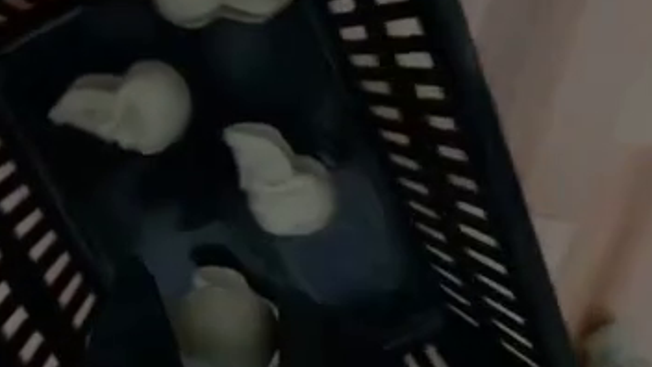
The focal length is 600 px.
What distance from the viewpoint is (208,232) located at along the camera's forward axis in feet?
0.542

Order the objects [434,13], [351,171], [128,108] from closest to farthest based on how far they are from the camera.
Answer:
[434,13]
[128,108]
[351,171]

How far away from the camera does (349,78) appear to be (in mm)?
158

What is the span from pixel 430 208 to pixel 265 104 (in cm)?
5.0

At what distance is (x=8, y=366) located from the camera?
0.379 ft

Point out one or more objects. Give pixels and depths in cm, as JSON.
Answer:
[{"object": "black slatted tray", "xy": [417, 97], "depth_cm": 13.2}]

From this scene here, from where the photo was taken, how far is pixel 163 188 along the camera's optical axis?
0.159m

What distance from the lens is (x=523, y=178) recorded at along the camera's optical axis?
18.2 cm

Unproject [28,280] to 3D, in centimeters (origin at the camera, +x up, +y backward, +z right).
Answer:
(-2.3, -13.3, -7.0)

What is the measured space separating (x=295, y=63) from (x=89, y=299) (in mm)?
84

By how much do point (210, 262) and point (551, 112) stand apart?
4.09 inches

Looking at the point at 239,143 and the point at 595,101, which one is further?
the point at 595,101

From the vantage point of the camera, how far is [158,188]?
0.522 feet

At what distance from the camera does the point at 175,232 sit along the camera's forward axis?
163 millimetres

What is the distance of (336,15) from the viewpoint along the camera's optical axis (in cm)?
14.8

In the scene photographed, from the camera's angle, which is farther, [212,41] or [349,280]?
[349,280]

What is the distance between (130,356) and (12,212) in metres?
0.082

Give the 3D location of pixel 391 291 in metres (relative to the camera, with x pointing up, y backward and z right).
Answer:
(-0.032, -0.181, 0.019)
